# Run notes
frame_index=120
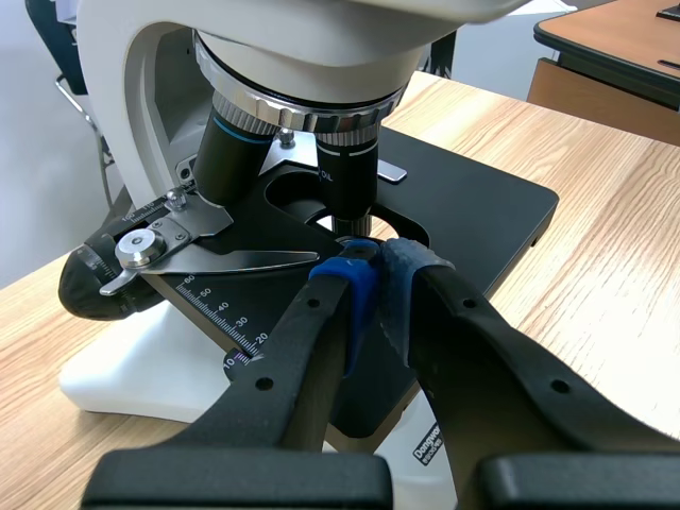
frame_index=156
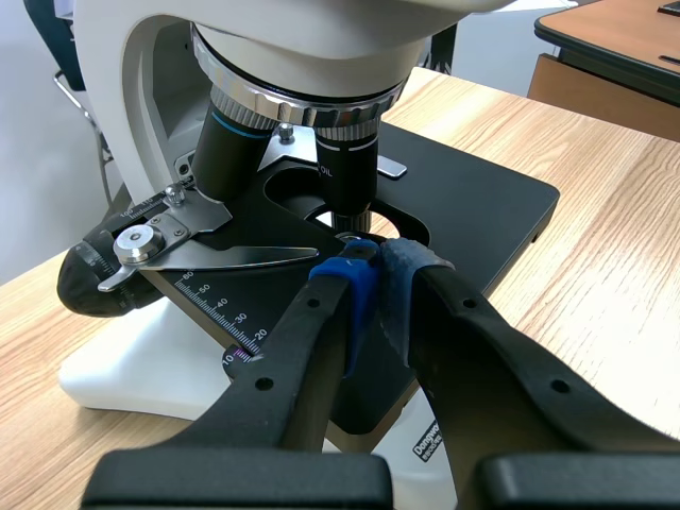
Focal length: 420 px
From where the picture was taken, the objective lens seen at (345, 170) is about 0.15 meters away.
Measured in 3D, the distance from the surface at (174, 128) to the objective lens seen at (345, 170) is 0.10 meters.
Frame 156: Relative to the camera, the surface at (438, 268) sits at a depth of 0.11 meters.
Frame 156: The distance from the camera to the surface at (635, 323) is 0.34 meters.
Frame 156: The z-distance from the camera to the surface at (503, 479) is 0.04 meters.
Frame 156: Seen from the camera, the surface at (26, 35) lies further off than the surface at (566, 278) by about 0.64 meters.
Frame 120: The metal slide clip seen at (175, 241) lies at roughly 0.16 meters from the camera.
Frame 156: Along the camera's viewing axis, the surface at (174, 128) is 0.20 meters out.
